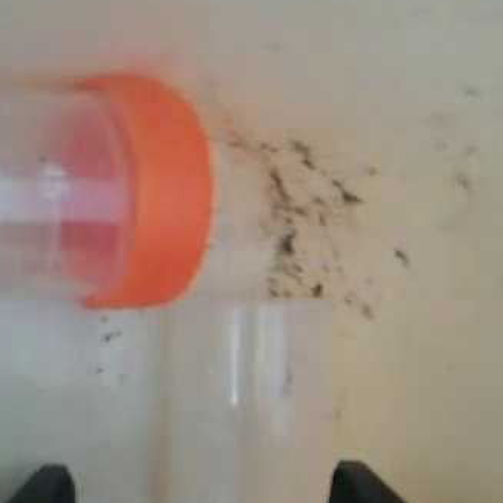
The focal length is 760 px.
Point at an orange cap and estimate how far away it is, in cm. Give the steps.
Position in the image: (169, 168)
Edges: (145, 77), (148, 304)
Apparent size = √((148 - 145)² + (304 - 77)²) = 227 px
Physical size ≈ 3.4 cm
Depth = focal length × physical size / apparent size = 760 × 3.4 / 227 = 11.4 cm
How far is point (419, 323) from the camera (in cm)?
12.6
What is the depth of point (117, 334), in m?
0.13
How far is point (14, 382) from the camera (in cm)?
11.8
